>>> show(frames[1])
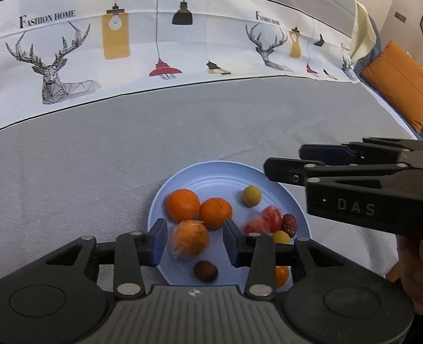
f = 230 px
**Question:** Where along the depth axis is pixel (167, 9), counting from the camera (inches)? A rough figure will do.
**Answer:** roughly 16 in

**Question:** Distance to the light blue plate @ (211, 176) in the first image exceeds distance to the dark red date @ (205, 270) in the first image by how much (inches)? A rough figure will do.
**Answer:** roughly 3 in

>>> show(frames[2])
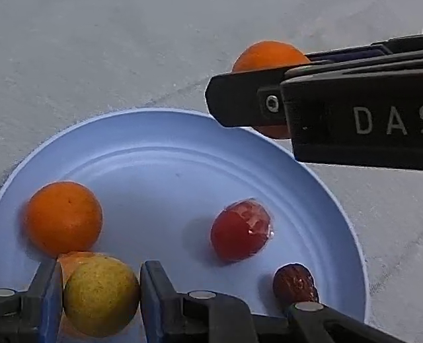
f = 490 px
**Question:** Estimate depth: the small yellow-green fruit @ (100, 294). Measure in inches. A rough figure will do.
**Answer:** roughly 5 in

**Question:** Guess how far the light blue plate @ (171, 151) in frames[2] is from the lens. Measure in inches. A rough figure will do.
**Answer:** roughly 11 in

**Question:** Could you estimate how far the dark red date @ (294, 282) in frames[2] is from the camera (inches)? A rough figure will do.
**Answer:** roughly 10 in

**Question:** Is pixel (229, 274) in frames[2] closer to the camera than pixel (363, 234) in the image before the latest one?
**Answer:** yes

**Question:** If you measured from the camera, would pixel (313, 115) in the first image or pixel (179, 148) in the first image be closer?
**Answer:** pixel (179, 148) in the first image

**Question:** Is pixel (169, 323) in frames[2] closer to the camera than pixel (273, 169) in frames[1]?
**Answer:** yes

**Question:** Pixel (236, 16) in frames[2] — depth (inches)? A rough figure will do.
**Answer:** roughly 16 in

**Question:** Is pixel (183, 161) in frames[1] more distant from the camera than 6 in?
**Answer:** yes

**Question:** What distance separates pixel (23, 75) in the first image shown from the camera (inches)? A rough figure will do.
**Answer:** roughly 12 in

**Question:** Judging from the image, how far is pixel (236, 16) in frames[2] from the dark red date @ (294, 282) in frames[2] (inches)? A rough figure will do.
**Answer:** roughly 10 in

